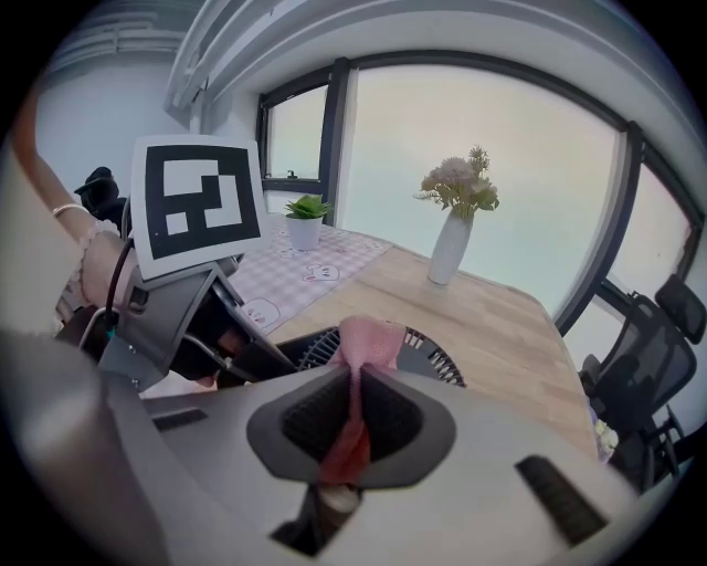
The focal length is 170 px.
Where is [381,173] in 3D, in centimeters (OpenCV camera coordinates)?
(15.8, -67.7, 90.7)

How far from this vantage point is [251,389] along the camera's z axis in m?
0.06

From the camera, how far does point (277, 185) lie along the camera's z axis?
129.8cm

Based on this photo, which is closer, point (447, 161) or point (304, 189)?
point (447, 161)

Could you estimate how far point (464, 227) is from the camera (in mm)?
321

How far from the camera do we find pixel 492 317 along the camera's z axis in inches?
12.37

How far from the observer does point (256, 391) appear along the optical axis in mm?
61

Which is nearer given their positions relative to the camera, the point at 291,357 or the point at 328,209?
the point at 291,357

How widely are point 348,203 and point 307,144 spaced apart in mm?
599

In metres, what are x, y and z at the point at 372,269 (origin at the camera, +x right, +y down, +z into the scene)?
(0.045, -0.037, 0.434)

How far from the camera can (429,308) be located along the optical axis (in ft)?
1.05

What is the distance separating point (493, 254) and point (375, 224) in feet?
2.44

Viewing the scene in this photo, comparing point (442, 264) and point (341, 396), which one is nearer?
point (341, 396)

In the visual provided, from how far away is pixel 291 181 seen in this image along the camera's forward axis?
1194 millimetres

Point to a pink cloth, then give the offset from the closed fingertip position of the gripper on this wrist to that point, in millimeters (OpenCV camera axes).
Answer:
(366, 345), offset (14, -11, 2)

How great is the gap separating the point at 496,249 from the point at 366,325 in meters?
0.99

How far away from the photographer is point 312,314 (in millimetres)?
273

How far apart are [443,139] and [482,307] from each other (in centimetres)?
87.1
